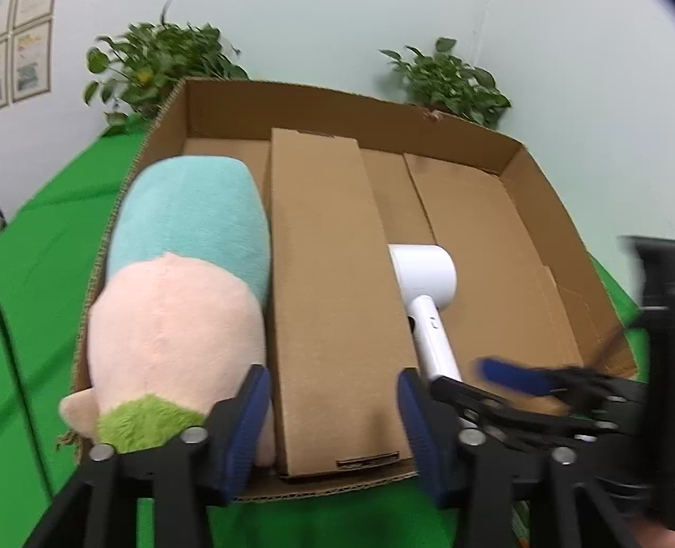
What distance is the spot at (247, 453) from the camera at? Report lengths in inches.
It's about 3.1 in away.
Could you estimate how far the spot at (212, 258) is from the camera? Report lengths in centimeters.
12.8 cm, roughly.
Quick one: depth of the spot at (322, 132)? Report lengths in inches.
That's 12.8 in.
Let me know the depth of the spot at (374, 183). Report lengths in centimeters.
It's about 32.5 cm away.
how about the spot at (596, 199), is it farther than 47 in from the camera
No.
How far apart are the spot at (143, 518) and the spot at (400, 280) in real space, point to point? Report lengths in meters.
About 0.221 m apart.
